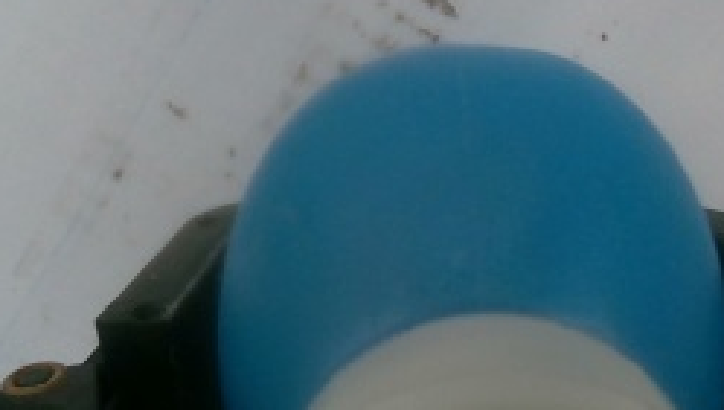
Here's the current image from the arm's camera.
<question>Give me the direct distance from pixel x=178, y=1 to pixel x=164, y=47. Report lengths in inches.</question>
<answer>0.6 inches</answer>
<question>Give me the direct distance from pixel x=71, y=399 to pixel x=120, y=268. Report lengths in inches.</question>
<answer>7.0 inches</answer>
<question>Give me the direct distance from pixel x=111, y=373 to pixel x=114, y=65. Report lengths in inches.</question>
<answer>6.7 inches</answer>
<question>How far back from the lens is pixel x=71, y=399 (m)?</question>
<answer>0.067 metres</answer>
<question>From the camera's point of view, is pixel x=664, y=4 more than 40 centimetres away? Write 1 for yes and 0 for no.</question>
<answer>0</answer>
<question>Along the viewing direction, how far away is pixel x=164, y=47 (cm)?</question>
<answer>21.7 centimetres</answer>
